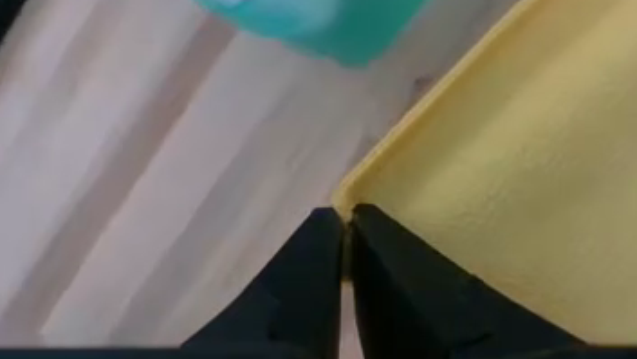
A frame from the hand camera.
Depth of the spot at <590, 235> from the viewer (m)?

0.138

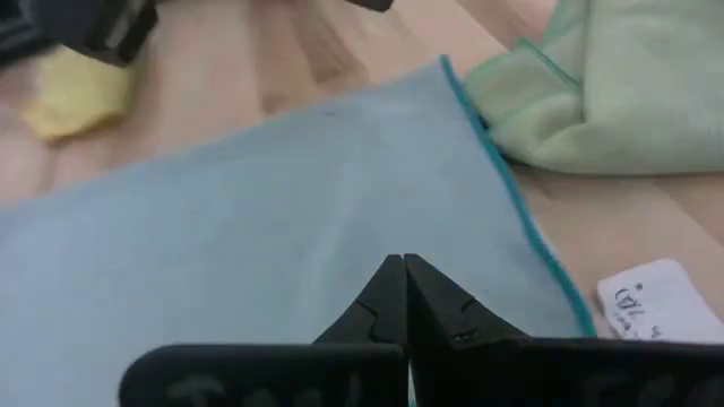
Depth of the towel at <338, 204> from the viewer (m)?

0.209

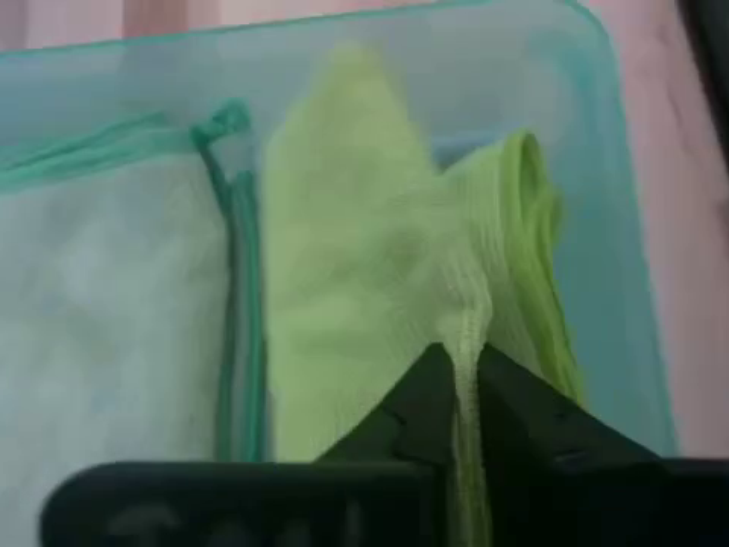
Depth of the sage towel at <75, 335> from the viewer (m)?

0.149

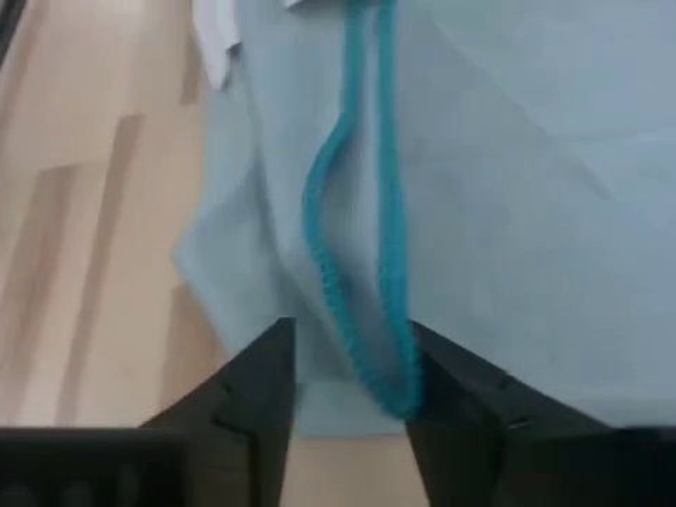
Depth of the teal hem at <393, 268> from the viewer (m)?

0.159

